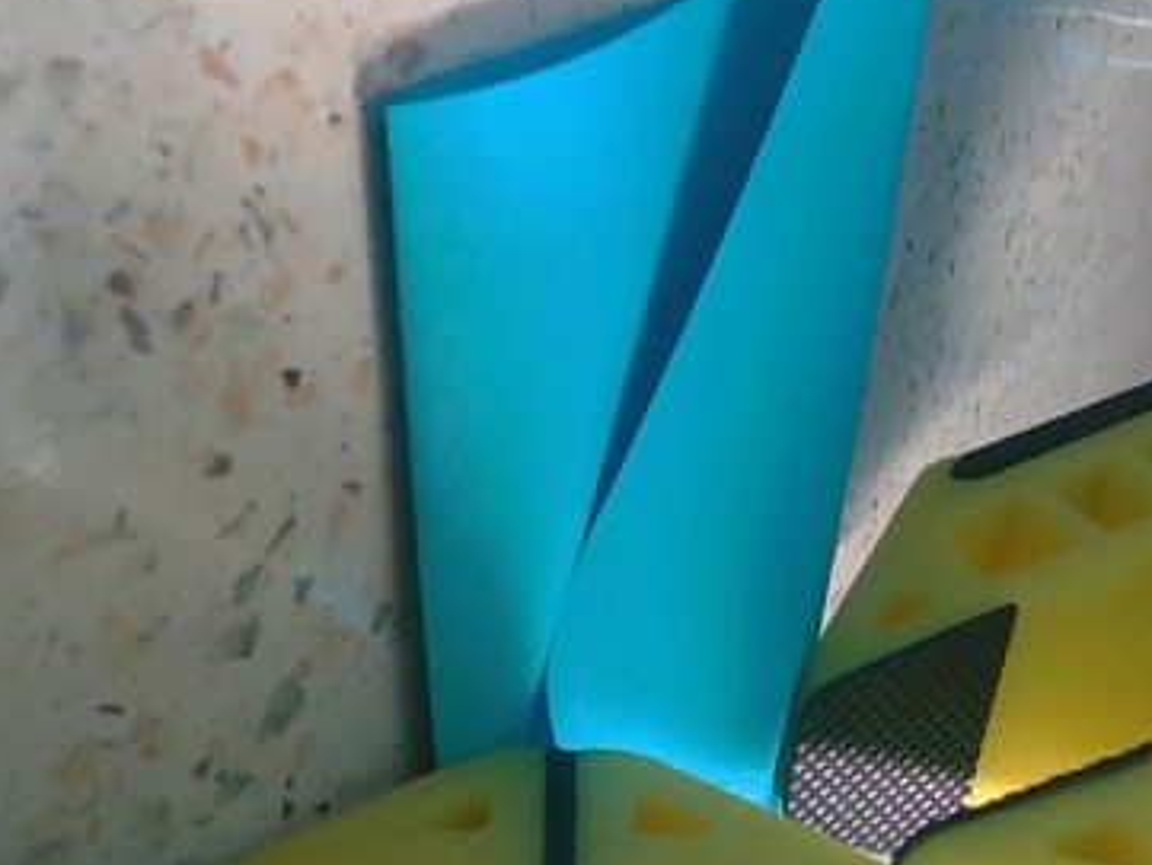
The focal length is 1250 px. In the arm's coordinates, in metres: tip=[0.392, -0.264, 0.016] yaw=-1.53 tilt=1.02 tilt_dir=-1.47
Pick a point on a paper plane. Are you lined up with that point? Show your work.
Paper plane: at (627, 461)
Going straight down, the gripper lands at: (476, 775)
Offset right in the picture ~ 0.014 m
Offset up in the picture ~ 0.023 m
Picture right, in the arm's axes = (cos(yaw), sin(yaw)) = (cos(-1.53), sin(-1.53)) = (0.041, -0.999)
Picture up, in the arm's axes = (-sin(yaw), cos(yaw)) = (0.999, 0.041)
Move = offset right * picture right + offset up * picture up = 0.014 * (0.041, -0.999) + 0.023 * (0.999, 0.041) = (0.024, -0.013) m
New position = tip + move = (0.392, -0.264) + (0.024, -0.013) = (0.416, -0.277) m
Length of the move = sqrt(0.024**2 + (-0.013)**2) = 0.027 m
Lined up (within 0.02 m)? 0.027 >= 0.02, so no
